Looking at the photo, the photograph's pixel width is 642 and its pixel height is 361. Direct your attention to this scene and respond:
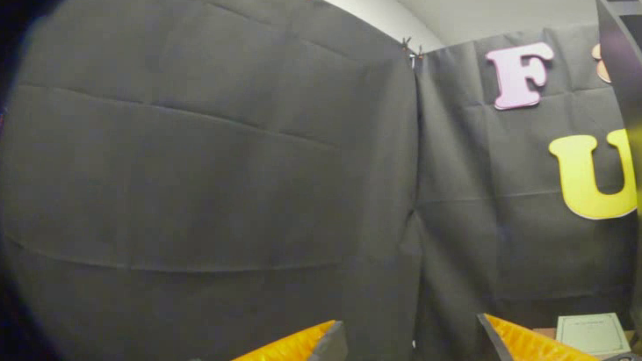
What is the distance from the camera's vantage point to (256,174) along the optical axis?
68.2 centimetres

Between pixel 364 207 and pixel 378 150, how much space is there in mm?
243

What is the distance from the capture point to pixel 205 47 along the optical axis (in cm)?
62.9

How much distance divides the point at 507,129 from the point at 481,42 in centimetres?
54.3

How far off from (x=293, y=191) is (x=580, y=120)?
98.3 cm

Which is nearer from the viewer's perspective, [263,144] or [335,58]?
[263,144]

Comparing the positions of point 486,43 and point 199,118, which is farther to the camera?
point 486,43

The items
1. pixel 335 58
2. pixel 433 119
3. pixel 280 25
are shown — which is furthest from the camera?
pixel 433 119

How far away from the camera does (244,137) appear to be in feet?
2.23

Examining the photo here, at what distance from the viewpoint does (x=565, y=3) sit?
48.36 inches

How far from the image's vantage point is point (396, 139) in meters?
1.04

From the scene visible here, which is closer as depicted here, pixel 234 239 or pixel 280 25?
pixel 234 239

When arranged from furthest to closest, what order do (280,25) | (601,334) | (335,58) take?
(335,58) → (280,25) → (601,334)

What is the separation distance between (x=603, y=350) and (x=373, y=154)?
936 mm

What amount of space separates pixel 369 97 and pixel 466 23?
2081 mm

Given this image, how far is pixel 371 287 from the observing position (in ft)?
2.65

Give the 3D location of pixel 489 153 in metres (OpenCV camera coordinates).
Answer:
(0.605, -0.117, 0.881)

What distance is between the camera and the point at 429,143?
105.4 cm

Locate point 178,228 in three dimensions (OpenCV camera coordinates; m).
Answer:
(-0.319, 0.112, 0.550)

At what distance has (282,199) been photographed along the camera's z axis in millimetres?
710

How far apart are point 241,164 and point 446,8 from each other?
2.47 metres

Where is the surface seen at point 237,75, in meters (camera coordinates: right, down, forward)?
(-0.242, -0.305, 0.686)

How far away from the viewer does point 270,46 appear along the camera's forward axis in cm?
76.1
